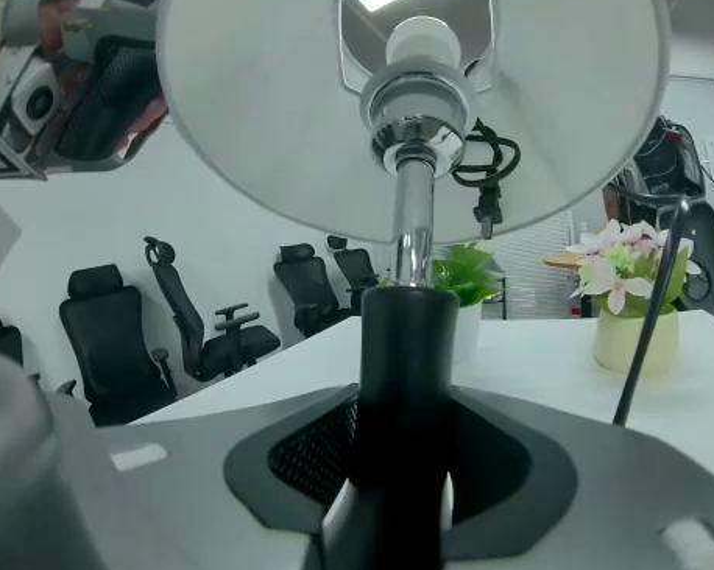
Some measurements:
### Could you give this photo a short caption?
A gripper's view of a bright room with a white table and a row of office seating along the wall.

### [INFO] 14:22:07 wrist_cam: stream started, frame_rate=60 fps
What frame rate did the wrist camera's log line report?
60 fps

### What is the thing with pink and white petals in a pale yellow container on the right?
It is a potted bunch of flowers.

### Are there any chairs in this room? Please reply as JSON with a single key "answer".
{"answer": "yes"}

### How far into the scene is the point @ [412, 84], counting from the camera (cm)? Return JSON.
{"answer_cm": 7.9}

